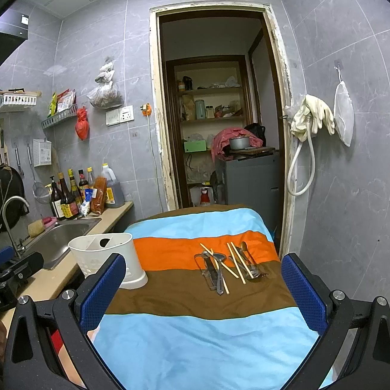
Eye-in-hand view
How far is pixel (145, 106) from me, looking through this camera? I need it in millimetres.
866 millimetres
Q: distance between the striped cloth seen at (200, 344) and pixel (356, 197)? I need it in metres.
0.768 metres
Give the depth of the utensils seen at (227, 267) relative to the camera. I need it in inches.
17.1 inches
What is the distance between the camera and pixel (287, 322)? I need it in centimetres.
24.4 centimetres
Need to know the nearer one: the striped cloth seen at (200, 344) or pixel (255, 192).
the striped cloth seen at (200, 344)
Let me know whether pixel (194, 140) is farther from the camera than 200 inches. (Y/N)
N
